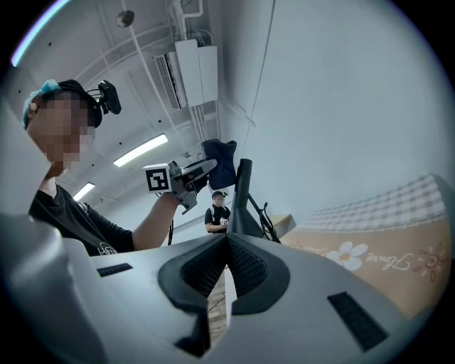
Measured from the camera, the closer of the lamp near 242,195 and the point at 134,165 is the lamp near 242,195.
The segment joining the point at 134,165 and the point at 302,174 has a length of 3.6 metres.
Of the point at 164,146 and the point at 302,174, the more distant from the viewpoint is the point at 164,146.
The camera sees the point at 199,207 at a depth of 2.8 metres.
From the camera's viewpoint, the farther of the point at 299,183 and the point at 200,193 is the point at 200,193.
